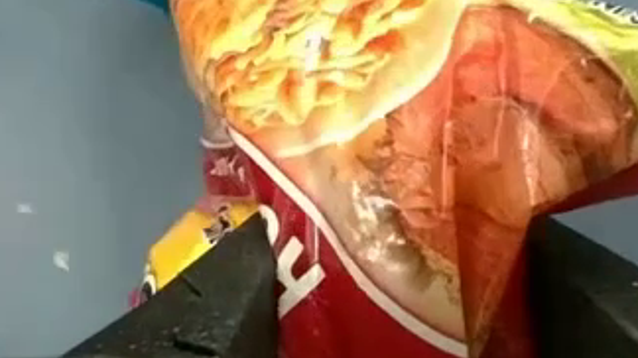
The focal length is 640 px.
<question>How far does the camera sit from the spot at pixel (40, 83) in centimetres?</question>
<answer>34.5 cm.</answer>
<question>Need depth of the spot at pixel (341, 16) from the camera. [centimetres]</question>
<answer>9.7 cm.</answer>
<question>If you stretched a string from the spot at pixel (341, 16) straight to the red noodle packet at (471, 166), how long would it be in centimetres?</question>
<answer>3.3 cm.</answer>
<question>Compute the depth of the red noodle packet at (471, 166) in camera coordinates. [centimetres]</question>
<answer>7.9 cm.</answer>
